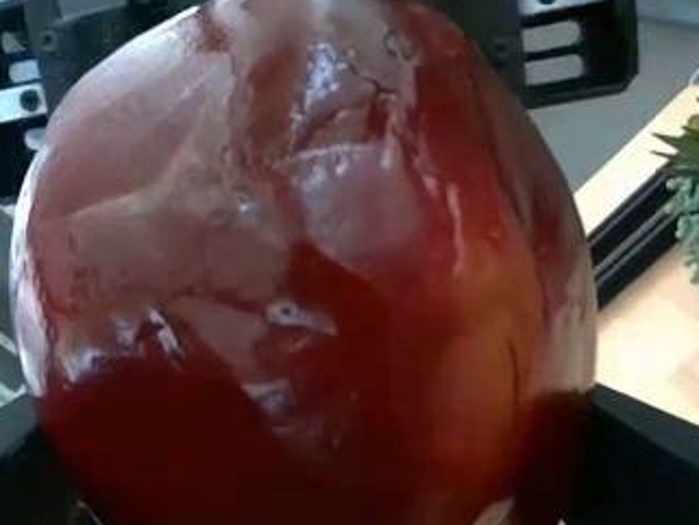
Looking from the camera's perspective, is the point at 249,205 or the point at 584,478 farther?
the point at 584,478

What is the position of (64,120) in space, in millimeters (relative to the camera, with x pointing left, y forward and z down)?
(34, 80, -17)

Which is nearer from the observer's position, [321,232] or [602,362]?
[321,232]

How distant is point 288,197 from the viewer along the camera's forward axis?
68mm

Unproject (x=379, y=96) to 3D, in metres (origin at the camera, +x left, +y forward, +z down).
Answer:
(-0.003, 0.071, -0.016)

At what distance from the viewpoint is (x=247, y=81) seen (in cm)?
7.2

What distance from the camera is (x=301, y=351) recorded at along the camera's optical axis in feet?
0.216

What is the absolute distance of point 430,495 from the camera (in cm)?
7.1

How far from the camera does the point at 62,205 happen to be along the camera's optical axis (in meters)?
0.073

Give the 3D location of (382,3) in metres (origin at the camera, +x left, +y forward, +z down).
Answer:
(-0.003, 0.078, -0.028)

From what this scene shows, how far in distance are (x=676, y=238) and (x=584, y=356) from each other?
604 millimetres

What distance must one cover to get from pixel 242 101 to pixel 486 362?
36 millimetres

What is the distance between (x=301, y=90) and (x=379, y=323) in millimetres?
25

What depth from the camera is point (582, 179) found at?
2.506 m

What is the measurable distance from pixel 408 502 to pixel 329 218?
2.9 centimetres

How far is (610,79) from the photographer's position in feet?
0.643

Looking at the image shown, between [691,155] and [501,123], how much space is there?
513 millimetres

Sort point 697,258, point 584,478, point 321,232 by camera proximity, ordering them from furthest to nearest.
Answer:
point 697,258, point 584,478, point 321,232

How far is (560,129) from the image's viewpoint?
2.889 meters

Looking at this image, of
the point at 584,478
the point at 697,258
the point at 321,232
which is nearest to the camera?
the point at 321,232

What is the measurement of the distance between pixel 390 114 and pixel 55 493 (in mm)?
62

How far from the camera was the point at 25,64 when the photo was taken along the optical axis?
0.636ft
